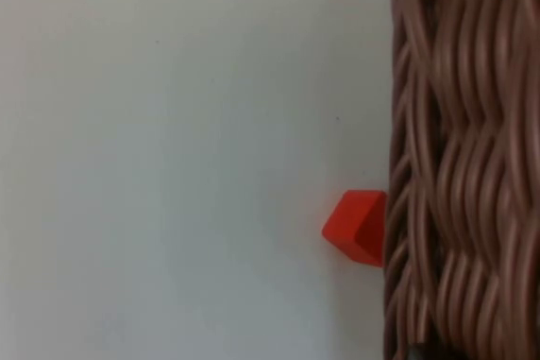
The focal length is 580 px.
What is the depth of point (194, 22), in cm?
28.5
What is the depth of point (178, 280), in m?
0.286
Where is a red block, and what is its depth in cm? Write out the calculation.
Location: (357, 226)
Edges: (352, 260), (355, 190)
Span in pixels = sqrt((355 - 352)**2 + (260 - 190)**2) = 70 px
Real span ~ 3.8 cm
Distance from the camera = focal length * real span / span in pixels = 580 * 3.8 / 70 = 31.5 cm
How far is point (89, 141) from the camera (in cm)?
26.7
